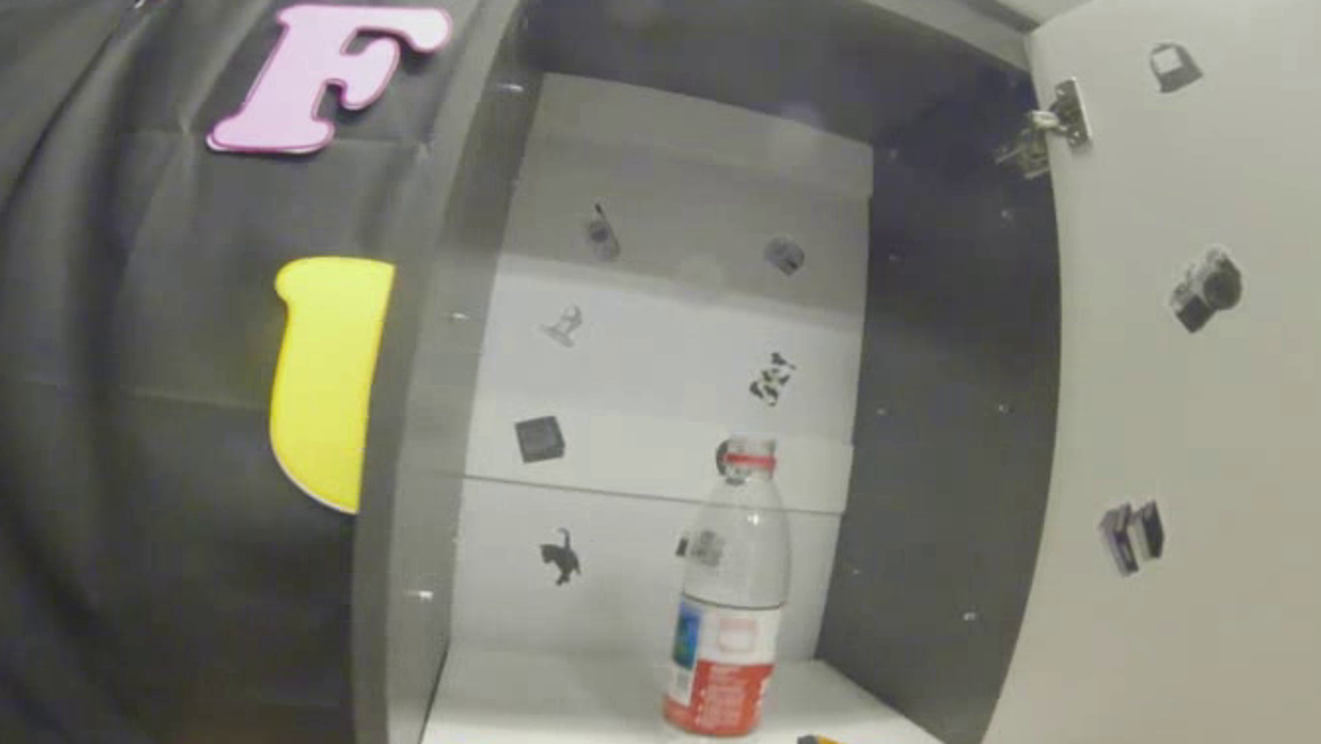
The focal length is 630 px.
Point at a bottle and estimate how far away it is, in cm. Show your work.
Pixel: (737, 576)
Edge pixels: (679, 599), (782, 613)
Apparent size = sqrt((782 - 679)^2 + (613 - 599)^2) = 104 px
True size: about 6.0 cm
Depth = focal length * true size / apparent size = 630 * 6.0 / 104 = 36.3 cm
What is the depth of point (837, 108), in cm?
53.3
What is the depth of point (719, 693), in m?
0.341
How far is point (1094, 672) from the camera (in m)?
0.258
